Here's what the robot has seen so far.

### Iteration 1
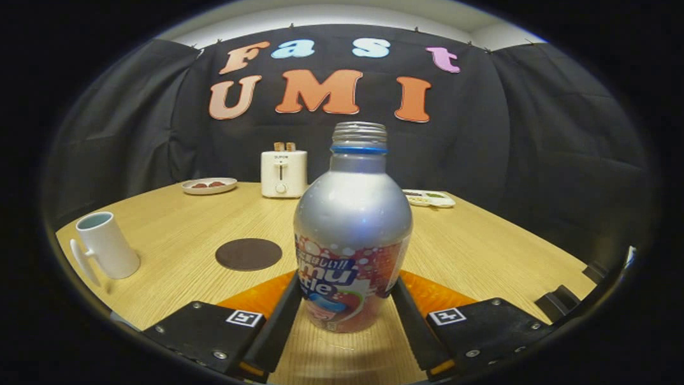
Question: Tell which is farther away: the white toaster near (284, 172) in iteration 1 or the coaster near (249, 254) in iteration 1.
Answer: The white toaster.

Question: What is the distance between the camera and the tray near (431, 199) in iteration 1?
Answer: 647 millimeters.


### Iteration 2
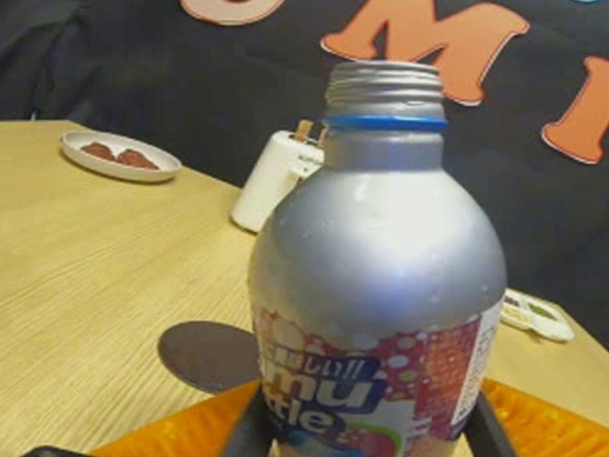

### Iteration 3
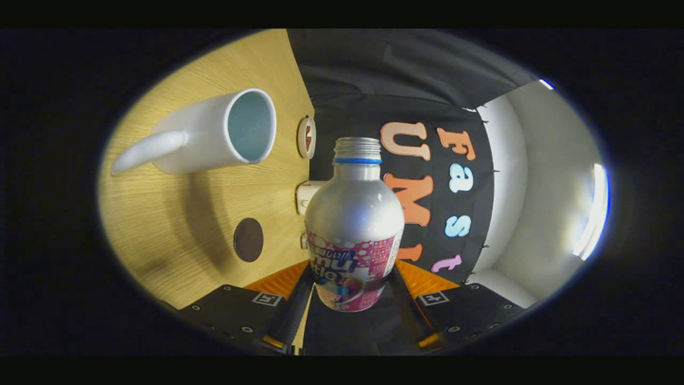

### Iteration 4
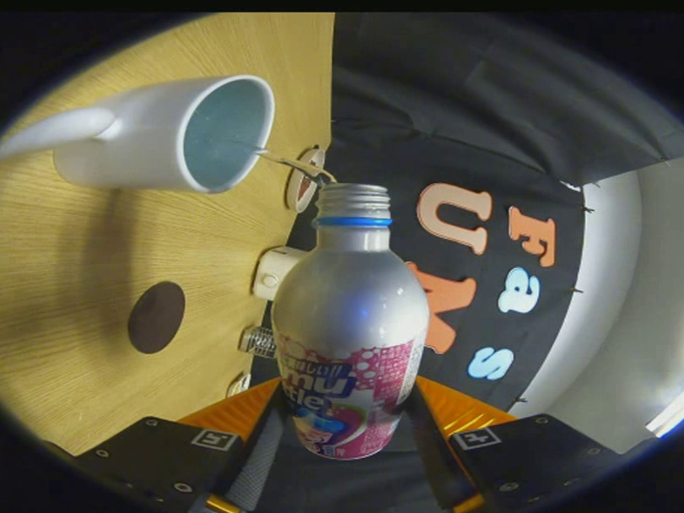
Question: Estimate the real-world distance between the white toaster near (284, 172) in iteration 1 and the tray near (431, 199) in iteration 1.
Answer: 489 millimeters.

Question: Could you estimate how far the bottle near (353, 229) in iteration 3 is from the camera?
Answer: 90 millimeters.

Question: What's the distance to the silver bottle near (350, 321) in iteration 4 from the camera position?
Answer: 89 millimeters.

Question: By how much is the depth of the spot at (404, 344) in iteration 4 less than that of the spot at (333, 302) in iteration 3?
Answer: 21 millimeters.

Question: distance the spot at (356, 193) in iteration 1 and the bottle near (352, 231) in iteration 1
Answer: 20 millimeters.

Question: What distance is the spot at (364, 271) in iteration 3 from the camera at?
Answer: 99 millimeters.

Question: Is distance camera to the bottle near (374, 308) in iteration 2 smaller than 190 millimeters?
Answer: Yes.

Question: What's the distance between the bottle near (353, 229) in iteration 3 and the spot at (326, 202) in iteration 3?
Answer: 24 millimeters.

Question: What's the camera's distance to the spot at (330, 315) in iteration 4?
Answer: 90 millimeters.

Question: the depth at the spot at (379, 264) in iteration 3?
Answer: 102 millimeters.

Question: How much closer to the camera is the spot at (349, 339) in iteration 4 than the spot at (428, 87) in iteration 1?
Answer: 697 millimeters.

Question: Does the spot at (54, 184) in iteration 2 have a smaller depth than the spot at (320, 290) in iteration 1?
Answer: No.

